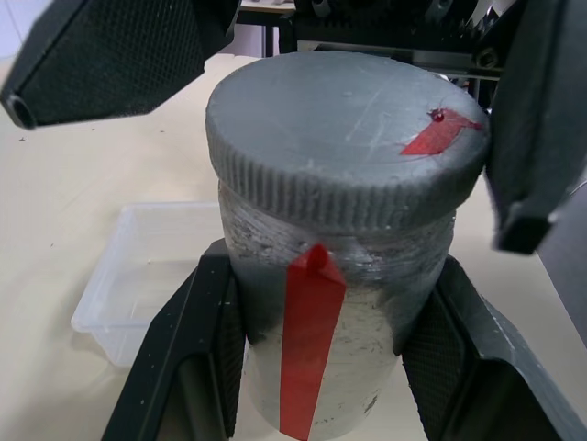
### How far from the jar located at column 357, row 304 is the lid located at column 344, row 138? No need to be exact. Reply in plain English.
Approximately 27 millimetres.

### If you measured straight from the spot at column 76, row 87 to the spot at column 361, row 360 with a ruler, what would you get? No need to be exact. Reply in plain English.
About 73 millimetres apart.

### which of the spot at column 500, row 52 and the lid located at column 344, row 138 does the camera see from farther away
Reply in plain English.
My answer is the spot at column 500, row 52.

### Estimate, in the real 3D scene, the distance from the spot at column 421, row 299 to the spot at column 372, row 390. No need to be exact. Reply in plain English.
I'd say 31 millimetres.

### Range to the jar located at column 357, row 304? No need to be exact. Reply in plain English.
61 millimetres or so.

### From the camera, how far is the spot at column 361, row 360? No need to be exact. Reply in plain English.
Somewhere near 72 millimetres.

